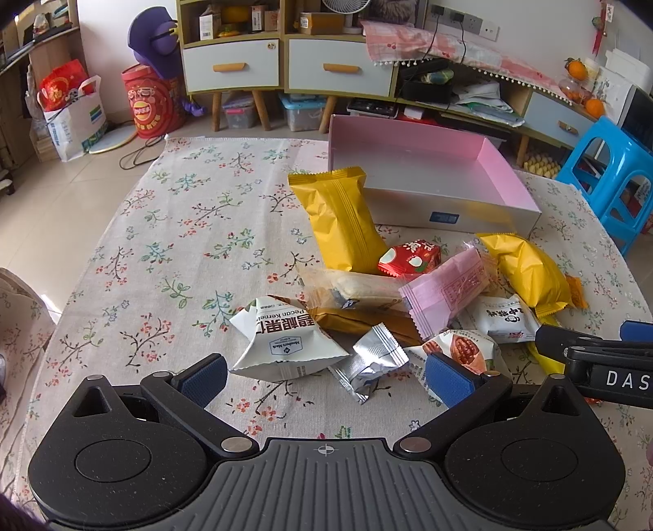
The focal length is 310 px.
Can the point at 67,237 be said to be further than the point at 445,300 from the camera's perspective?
Yes

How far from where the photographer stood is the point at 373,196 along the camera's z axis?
0.288 meters

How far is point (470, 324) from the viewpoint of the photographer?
218 millimetres

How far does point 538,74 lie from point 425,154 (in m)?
0.992

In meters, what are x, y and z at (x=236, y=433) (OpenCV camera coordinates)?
(-0.022, 0.036, 0.064)

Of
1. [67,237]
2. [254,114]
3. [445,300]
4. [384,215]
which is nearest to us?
[445,300]

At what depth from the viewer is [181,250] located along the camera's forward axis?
0.941 feet

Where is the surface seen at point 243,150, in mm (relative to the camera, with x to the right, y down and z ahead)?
(-123, -192, 405)

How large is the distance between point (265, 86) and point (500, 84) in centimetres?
92.4

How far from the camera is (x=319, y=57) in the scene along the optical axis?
0.825m

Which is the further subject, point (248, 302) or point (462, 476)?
point (248, 302)

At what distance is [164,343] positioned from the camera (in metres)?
0.225

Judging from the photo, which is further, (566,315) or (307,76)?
(307,76)

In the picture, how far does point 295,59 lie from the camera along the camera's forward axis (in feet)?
2.733

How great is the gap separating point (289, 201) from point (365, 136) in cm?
18.3

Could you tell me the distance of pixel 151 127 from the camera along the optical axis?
1.054m

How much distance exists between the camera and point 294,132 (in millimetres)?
1103

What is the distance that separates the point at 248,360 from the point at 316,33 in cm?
104.5

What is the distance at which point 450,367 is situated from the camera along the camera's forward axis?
0.363 feet

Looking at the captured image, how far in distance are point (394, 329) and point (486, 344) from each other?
7.1 centimetres

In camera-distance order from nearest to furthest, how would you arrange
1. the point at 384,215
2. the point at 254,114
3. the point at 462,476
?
the point at 462,476 → the point at 384,215 → the point at 254,114

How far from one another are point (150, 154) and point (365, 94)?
873mm

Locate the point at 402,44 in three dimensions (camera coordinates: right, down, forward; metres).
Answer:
(0.249, -0.791, 0.765)
